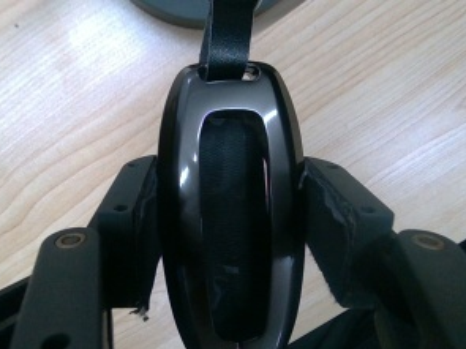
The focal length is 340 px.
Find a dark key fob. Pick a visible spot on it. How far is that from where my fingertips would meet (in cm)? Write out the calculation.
Where the fingertips would meet: at (239, 195), depth ≈ 11.2 cm
Dark key fob: at (229, 221), depth ≈ 10.1 cm
Forward = object depth − fingertip depth = 10.1 − 11.2 = -1.1 cm
Right of the fingertips ≈ -0.4 cm
Down from the fingertips ≈ 0.7 cm
Straight-line distance = √(forward² + right² + down²) = √((-1.1)² + (-0.4)² + 0.7²) = 1.4 cm
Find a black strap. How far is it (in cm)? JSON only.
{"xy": [226, 46], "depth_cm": 9.4}
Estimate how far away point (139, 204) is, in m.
0.086
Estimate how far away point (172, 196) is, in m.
0.099
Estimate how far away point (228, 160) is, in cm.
9.9
